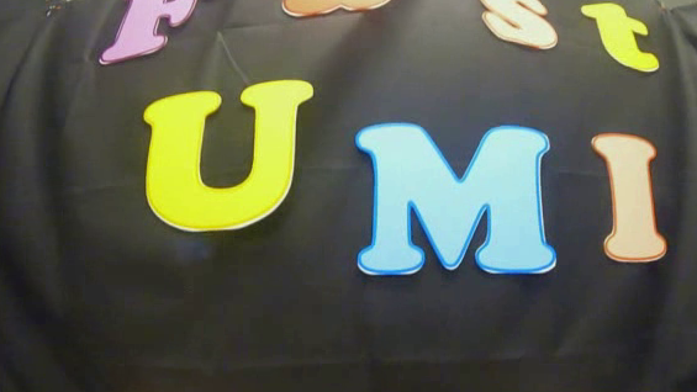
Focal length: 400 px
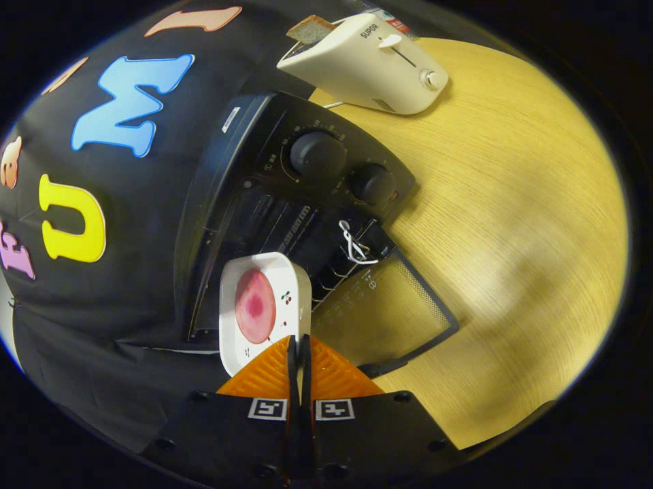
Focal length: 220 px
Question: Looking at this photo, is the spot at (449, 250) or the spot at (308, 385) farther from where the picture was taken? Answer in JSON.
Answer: {"value": "spot at (449, 250)"}

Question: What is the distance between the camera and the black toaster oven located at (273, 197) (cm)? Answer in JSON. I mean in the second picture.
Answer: {"value_cm": 15.2}

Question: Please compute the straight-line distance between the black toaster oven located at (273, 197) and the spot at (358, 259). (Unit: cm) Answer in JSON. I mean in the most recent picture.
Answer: {"value_cm": 10.5}

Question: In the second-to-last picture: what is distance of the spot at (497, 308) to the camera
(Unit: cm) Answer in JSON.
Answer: {"value_cm": 61.3}

